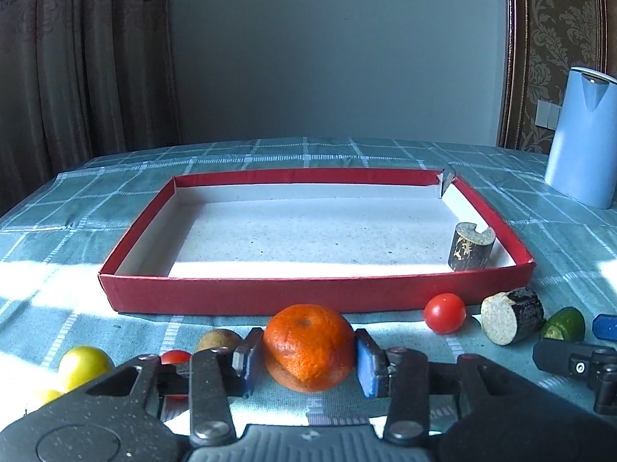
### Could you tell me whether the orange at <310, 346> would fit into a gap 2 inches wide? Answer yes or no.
Yes.

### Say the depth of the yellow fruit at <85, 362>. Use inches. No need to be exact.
About 5 inches.

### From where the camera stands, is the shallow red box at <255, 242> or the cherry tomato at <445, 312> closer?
The cherry tomato.

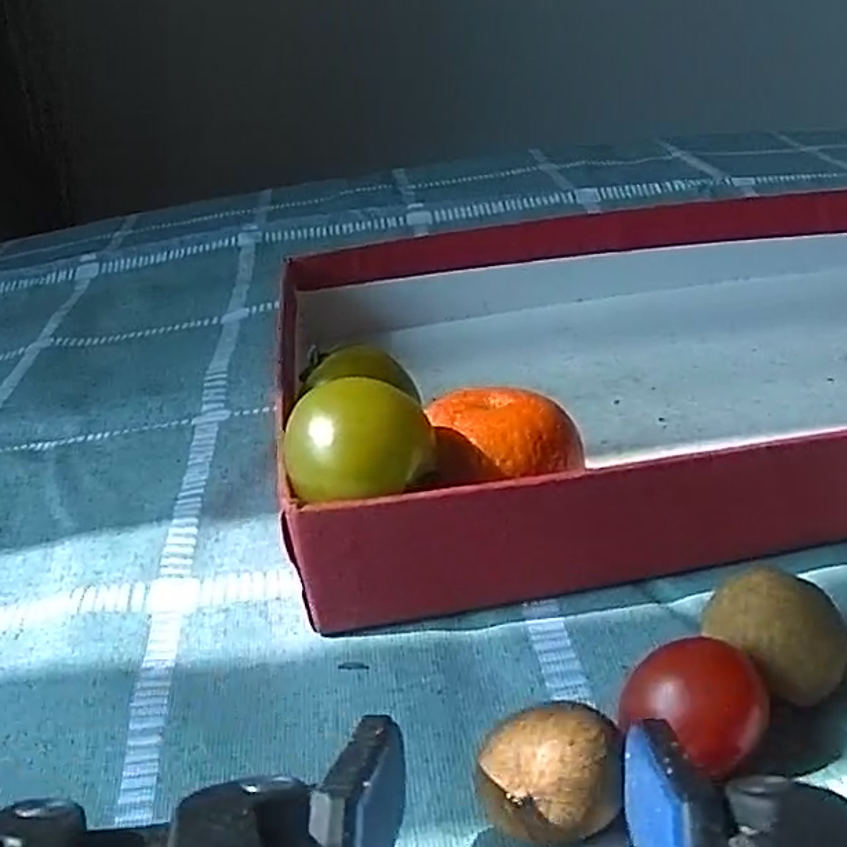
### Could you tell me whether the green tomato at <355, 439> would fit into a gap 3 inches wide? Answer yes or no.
Yes.

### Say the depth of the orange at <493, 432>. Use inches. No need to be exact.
About 9 inches.

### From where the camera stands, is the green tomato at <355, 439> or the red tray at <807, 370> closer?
The green tomato.

